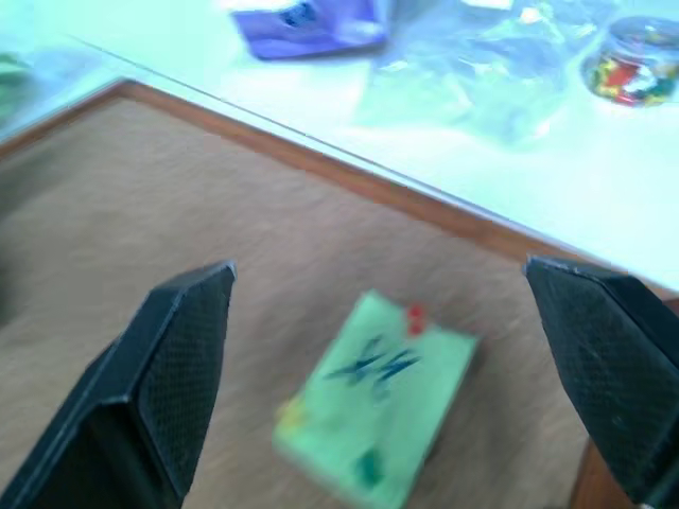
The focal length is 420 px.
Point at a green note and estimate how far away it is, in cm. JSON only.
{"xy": [359, 426], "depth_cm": 15.2}
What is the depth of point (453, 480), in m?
0.14
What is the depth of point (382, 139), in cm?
28.3
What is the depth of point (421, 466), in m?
0.14
